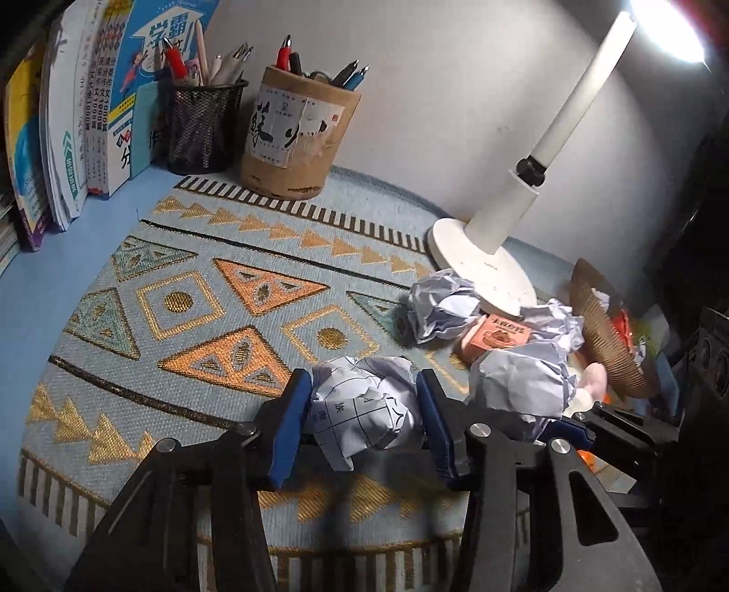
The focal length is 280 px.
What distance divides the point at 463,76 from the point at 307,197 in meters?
0.235

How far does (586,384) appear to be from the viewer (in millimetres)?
166

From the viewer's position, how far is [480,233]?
30.6 centimetres

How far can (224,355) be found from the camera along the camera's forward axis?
0.139 m

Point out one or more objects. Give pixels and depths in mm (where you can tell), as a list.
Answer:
- patterned blue-and-gold woven mat [191,301]: 149 mm
- black mesh pen cup [203,127]
- tan cylindrical pen holder [296,140]: 208 mm

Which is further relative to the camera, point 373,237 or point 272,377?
point 373,237

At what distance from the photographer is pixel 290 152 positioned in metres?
0.216

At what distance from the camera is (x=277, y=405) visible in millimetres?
91

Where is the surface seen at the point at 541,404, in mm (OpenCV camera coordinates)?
(75, 42, 93)

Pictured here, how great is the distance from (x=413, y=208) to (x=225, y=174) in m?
0.231

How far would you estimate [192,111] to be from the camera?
0.186 meters

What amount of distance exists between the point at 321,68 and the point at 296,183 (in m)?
0.146

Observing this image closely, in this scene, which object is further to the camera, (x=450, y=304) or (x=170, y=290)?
(x=450, y=304)

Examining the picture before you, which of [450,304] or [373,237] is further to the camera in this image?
[373,237]

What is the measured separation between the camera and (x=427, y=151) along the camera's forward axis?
305mm

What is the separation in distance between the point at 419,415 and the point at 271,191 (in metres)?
0.233

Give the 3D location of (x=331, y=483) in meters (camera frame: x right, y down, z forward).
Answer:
(-0.015, 0.088, 0.116)

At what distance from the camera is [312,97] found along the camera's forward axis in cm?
18.1
